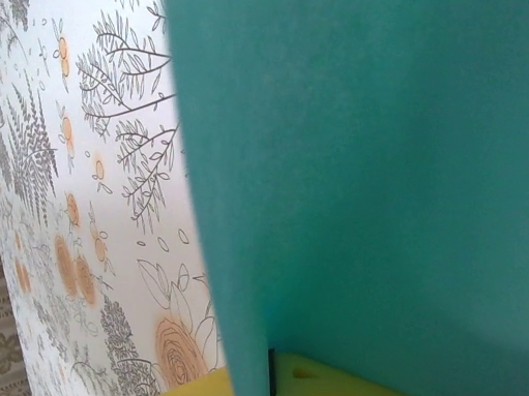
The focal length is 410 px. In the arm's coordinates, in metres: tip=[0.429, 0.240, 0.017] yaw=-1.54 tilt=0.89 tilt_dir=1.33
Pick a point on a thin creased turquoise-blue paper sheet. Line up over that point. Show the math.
Thin creased turquoise-blue paper sheet: at (389, 124)
Where the gripper would land: (288, 363)
Error right in the image: about 0.025 m
Error up in the image: about 0.055 m
Image right, in the arm's axes = (cos(yaw), sin(yaw)) = (cos(-1.54), sin(-1.54)) = (0.031, -1.000)
Image up, in the arm's axes = (-sin(yaw), cos(yaw)) = (1.000, 0.031)
Move = error right * image right + error up * image up = 0.025 * (0.031, -1.000) + 0.055 * (1.000, 0.031) = (0.056, -0.023) m
Goal = tip + move = (0.429, 0.240) + (0.056, -0.023) = (0.485, 0.217) m
Distance to move = sqrt(0.056^2 + (-0.023)^2) = 0.061 m
Lined up before the move (within 0.02 m)? 0.061 >= 0.02, so no
